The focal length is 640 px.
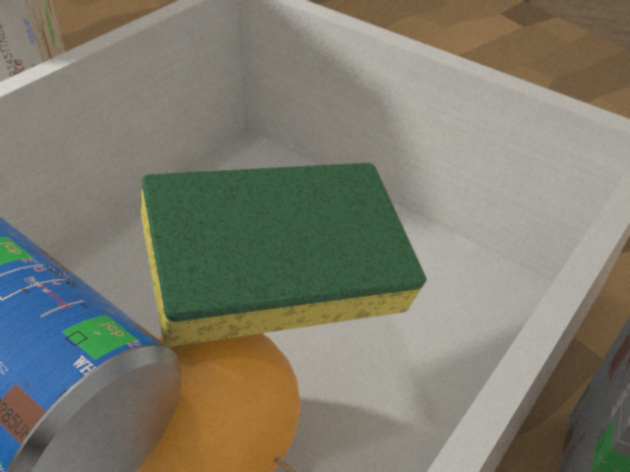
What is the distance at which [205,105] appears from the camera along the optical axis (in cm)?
46.1

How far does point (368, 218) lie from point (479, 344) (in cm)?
12.4

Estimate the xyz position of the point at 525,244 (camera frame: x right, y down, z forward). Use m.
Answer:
(0.132, 0.005, 0.402)

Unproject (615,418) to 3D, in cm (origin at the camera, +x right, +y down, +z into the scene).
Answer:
(11.6, 7.0, 24.6)

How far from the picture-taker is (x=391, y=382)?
34.9 centimetres

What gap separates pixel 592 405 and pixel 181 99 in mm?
314

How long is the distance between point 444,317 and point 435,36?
1.184 ft

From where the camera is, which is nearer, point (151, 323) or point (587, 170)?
point (587, 170)

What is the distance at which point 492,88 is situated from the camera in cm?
35.4

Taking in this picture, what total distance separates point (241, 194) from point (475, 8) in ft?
1.658

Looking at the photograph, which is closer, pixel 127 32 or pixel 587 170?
pixel 587 170

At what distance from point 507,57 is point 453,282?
309 mm

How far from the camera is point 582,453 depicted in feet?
0.924

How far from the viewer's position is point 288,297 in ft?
0.847

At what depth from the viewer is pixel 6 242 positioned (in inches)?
9.15

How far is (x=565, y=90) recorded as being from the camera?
57.4 centimetres

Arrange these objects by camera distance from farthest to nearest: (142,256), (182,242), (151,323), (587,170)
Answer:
(142,256) > (151,323) > (587,170) > (182,242)

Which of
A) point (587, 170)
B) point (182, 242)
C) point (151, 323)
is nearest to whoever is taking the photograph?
point (182, 242)

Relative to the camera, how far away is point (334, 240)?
0.282 meters

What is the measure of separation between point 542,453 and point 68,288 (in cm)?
24.6

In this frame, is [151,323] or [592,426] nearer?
[592,426]

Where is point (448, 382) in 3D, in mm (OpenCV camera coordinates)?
(73, 80, 350)

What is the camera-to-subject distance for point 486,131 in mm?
373
